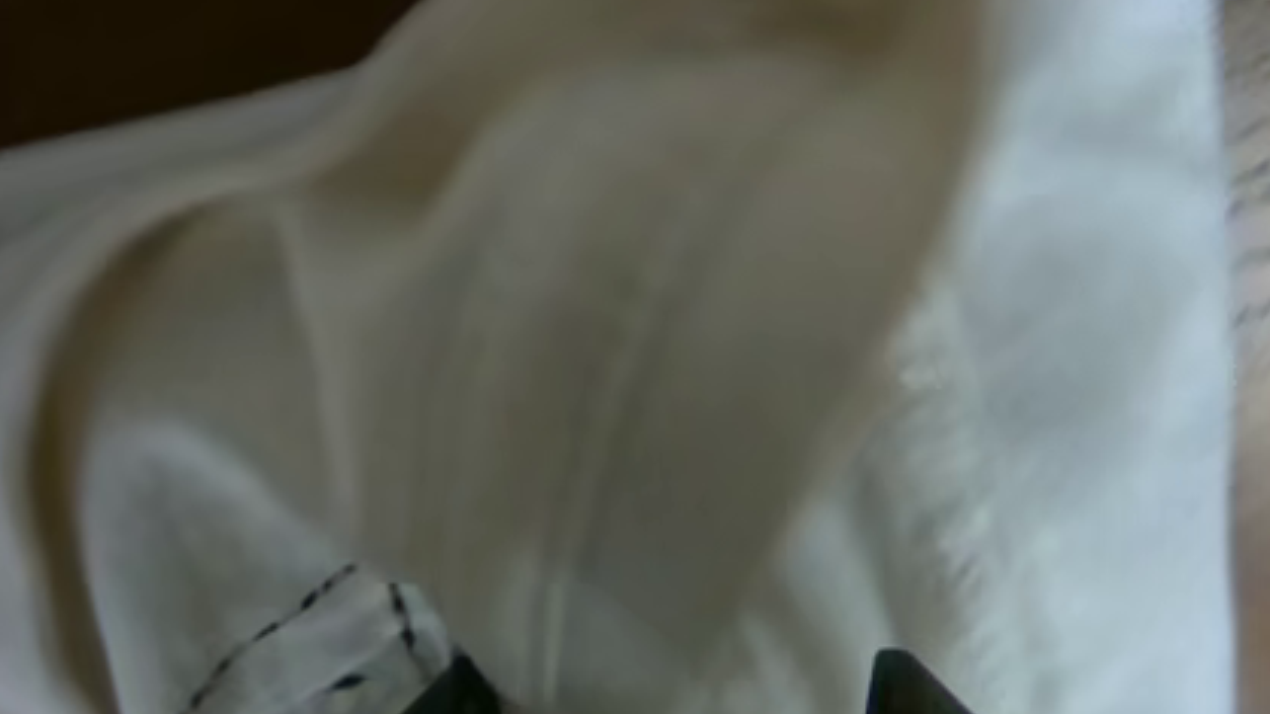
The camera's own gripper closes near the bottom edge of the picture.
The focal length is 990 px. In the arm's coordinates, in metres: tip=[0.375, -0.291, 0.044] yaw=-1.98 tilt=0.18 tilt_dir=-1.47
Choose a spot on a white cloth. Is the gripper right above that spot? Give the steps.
White cloth: at (660, 323)
Going straight down, the gripper lands at: (632, 465)
Gap right in the picture: about 0.002 m
Gap up in the picture: about 0.027 m
Picture right, in the arm's axes = (cos(yaw), sin(yaw)) = (cos(-1.98), sin(-1.98)) = (-0.398, -0.917)
Picture up, in the arm's axes = (-sin(yaw), cos(yaw)) = (0.917, -0.398)
Move = gap right * picture right + gap up * picture up = 0.002 * (-0.398, -0.917) + 0.027 * (0.917, -0.398) = (0.024, -0.013) m
Goal = tip + move = (0.375, -0.291) + (0.024, -0.013) = (0.399, -0.304) m
Length of the move = sqrt(0.024^2 + (-0.013)^2) = 0.027 m
Lined up (within 0.02 m)? 0.027 >= 0.02, so no
